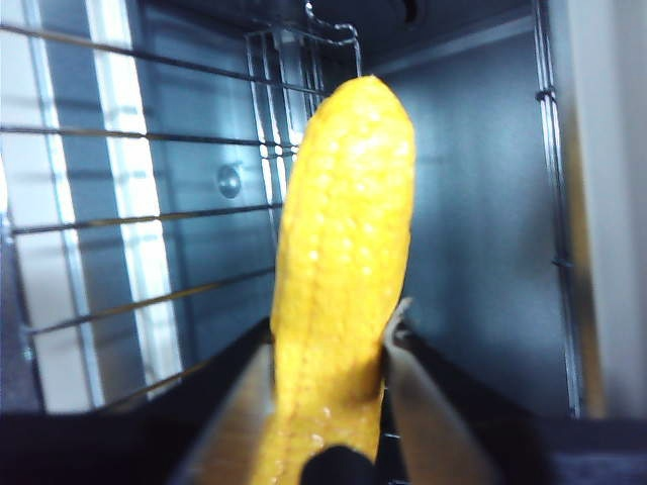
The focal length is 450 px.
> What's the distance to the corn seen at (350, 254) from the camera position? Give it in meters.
0.109
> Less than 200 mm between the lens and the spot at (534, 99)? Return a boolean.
False
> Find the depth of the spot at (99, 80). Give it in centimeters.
19.6
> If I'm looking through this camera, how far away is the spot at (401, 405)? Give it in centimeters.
11.2
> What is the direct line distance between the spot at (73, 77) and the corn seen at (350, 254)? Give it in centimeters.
15.1
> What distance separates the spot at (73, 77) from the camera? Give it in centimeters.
18.6
